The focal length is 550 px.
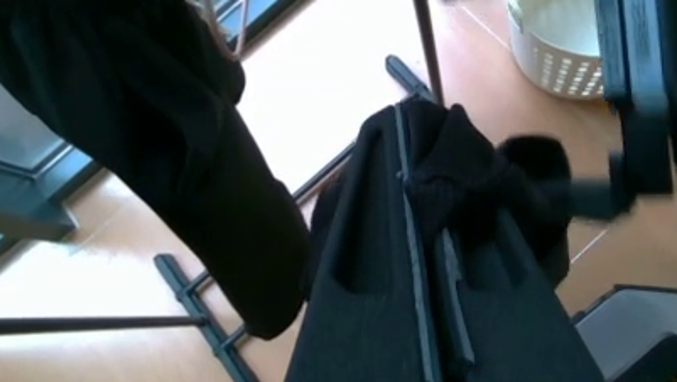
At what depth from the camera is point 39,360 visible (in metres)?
1.462

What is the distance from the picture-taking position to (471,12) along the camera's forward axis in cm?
137.1

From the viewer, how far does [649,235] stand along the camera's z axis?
1187 mm

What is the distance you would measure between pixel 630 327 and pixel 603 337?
0.051m

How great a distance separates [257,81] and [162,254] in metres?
0.495

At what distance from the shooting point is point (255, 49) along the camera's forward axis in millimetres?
1474

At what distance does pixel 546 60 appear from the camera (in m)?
1.092

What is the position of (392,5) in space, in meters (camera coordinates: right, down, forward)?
(0.140, -0.487, 1.418)

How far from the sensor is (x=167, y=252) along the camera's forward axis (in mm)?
1414

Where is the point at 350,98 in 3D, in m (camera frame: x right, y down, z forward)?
(0.028, -0.235, 1.391)

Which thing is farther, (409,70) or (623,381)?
(409,70)

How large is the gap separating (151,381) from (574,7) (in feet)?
4.509

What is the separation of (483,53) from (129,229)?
1.002 meters

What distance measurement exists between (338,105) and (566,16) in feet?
2.000

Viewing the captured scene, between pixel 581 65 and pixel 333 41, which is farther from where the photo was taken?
pixel 333 41

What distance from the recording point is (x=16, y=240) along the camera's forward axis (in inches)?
59.47

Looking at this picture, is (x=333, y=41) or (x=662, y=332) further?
(x=333, y=41)

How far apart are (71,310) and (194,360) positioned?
0.353 meters

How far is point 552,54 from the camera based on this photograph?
1.051 m

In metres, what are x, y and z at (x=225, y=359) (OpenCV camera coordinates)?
(-0.260, 0.384, 1.319)

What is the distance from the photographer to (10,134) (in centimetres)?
133.7
